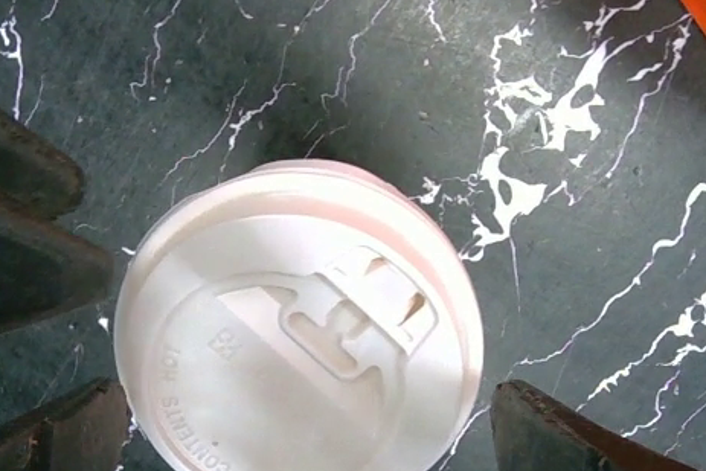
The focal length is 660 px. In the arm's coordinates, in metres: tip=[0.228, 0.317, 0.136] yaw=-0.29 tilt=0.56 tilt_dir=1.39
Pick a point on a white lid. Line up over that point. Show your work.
White lid: at (298, 342)
Going straight down, the gripper lands at: (304, 389)
Offset right in the picture ≈ -0.002 m
Offset up in the picture ≈ 0.012 m
Picture right, in the arm's axes = (cos(yaw), sin(yaw)) = (cos(-0.29), sin(-0.29)) = (0.958, -0.286)
Picture up, in the arm's axes = (-sin(yaw), cos(yaw)) = (0.286, 0.958)
Move = offset right × picture right + offset up × picture up = -0.002 × (0.958, -0.286) + 0.012 × (0.286, 0.958) = (0.002, 0.012) m
New position = tip + move = (0.228, 0.317) + (0.002, 0.012) = (0.230, 0.329) m
Length of the move = √(0.002² + 0.012²) = 0.012 m
Lined up already (within 0.02 m)? 0.012 < 0.02, so yes
